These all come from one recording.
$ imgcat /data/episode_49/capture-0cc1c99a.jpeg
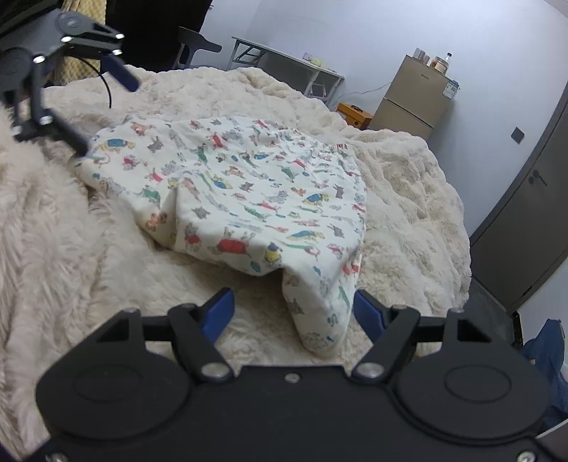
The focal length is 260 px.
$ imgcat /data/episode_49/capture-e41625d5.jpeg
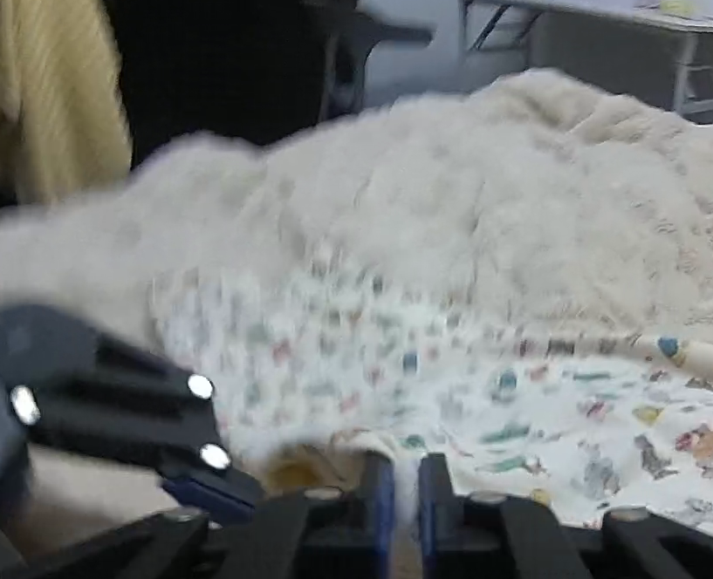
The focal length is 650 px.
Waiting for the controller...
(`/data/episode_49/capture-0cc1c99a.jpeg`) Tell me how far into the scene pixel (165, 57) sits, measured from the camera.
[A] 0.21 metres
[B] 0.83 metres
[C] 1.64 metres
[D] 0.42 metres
C

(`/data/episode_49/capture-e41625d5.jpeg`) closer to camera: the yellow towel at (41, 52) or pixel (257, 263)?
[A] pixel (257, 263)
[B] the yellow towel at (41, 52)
A

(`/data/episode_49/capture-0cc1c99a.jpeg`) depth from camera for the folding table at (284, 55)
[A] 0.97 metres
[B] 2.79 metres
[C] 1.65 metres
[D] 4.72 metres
C

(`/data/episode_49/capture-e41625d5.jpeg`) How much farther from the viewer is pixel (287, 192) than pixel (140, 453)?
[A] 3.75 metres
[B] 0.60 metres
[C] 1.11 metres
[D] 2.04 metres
B

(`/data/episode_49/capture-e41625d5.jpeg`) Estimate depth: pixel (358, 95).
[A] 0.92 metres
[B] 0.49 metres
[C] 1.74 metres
C

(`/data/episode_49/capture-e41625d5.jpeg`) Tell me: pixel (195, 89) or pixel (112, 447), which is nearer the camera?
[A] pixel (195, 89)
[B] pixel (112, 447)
B

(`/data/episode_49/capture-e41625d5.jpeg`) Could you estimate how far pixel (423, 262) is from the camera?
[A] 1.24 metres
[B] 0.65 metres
B

